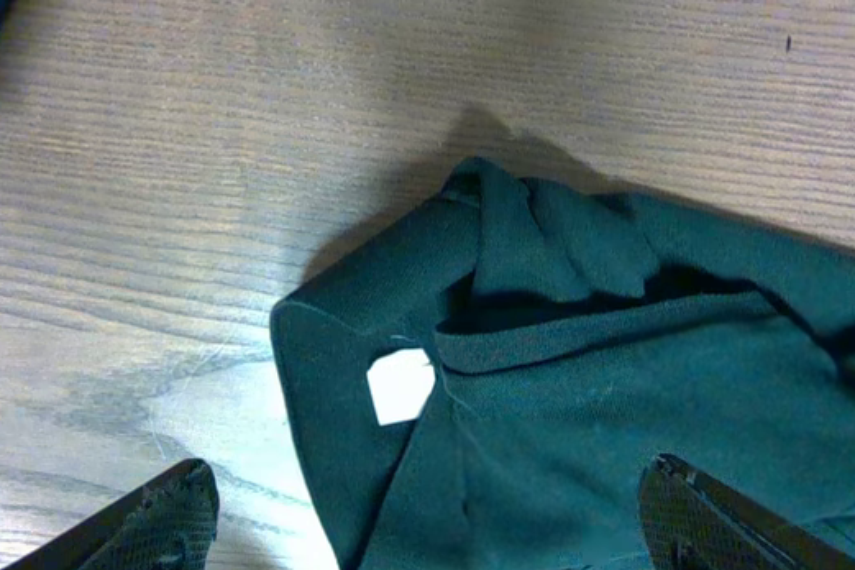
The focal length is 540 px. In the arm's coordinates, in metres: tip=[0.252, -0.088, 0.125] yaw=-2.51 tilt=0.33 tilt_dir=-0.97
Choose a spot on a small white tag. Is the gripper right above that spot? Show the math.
Small white tag: pixel (399, 386)
Spot straight below the gripper: (424, 338)
Error right in the image ≈ -0.011 m
Error up in the image ≈ -0.022 m
Image right, in the arm's axes = (cos(yaw), sin(yaw)) = (cos(-2.51), sin(-2.51)) = (-0.807, -0.590)
Image up, in the arm's axes = (-sin(yaw), cos(yaw)) = (0.590, -0.807)
Move = error right * image right + error up * image up = -0.011 * (-0.807, -0.590) + (-0.022) * (0.590, -0.807) = (-0.004, 0.024) m
Target = tip + move = (0.252, -0.088) + (-0.004, 0.024) = (0.248, -0.064) m
Distance to move = sqrt((-0.004)^2 + 0.024^2) = 0.024 m
Lined up (within 0.02 m)? 0.024 >= 0.02, so no
